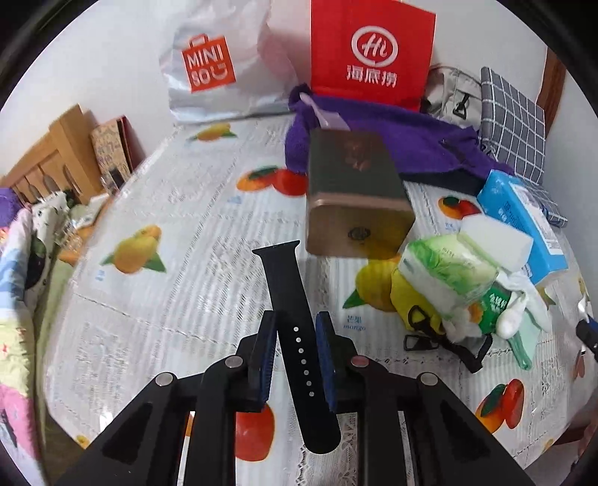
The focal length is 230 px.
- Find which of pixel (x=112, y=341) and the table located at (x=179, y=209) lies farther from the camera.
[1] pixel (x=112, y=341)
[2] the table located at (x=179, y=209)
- [2] the table located at (x=179, y=209)
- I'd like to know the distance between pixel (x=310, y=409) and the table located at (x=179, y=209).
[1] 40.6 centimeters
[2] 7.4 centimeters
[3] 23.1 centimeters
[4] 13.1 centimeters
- [3] 23.1 centimeters
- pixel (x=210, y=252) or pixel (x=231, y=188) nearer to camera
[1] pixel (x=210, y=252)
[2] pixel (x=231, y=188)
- [1] pixel (x=210, y=252)
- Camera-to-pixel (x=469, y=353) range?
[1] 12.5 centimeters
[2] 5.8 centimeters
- [1] 12.5 centimeters
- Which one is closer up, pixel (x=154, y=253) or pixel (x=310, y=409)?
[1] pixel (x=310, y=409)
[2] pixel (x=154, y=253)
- [1] pixel (x=310, y=409)
